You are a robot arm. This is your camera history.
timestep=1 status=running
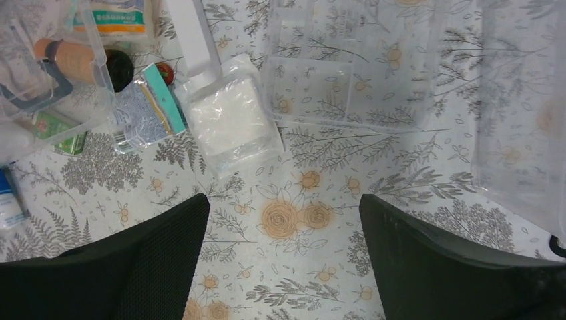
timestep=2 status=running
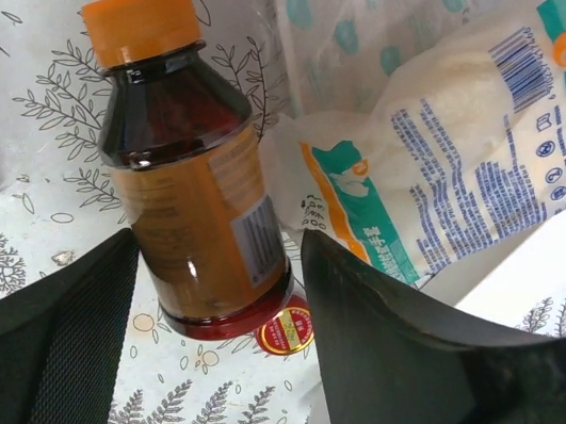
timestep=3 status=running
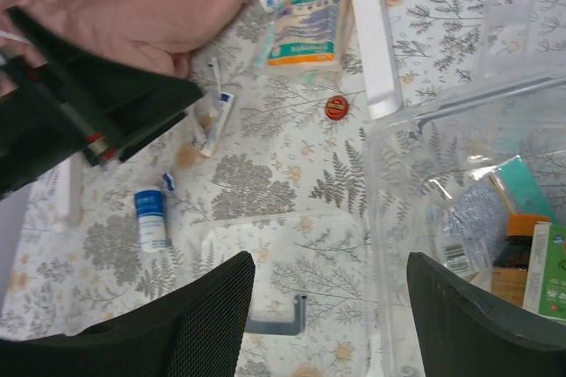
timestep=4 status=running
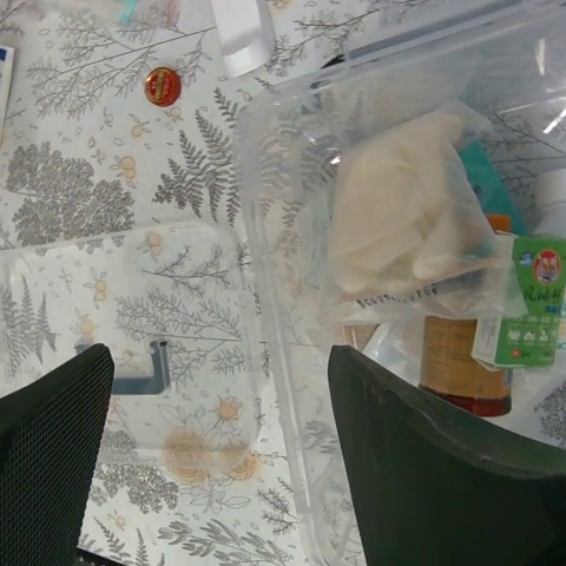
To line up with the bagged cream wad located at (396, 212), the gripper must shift right.
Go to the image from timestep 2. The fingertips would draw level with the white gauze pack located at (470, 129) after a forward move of 0.4 inches.
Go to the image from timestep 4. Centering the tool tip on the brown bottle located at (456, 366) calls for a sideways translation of 4.5 inches to the right.
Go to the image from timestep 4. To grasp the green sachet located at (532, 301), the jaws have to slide right.
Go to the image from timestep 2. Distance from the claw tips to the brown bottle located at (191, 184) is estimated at 1.7 inches.
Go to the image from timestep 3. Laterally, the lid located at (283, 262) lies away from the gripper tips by 2.0 inches to the left.
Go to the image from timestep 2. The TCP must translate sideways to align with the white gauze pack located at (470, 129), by 2.8 inches to the right.
